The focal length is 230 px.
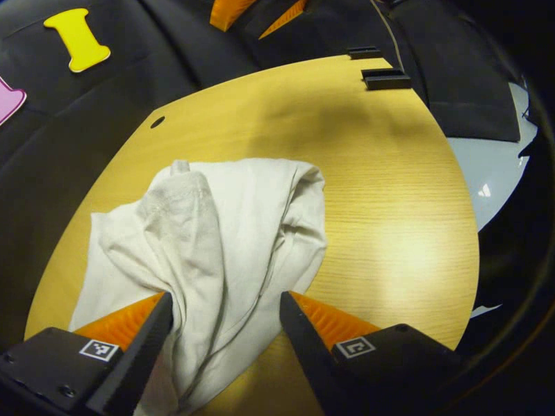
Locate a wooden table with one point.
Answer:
[392, 221]

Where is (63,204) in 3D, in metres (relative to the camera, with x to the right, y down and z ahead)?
(-0.373, -0.001, 0.258)

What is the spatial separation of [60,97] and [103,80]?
0.364 feet

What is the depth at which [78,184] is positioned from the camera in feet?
0.923

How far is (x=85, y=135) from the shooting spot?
0.268 metres

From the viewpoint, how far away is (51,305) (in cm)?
17.2

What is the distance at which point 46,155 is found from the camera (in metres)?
0.201

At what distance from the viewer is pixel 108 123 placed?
12.17 inches

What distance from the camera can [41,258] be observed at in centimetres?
21.9

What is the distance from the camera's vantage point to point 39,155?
0.621ft

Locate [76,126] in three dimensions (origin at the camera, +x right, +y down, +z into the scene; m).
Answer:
(-0.341, -0.165, 0.243)

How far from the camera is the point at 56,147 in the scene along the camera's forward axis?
21.7 centimetres
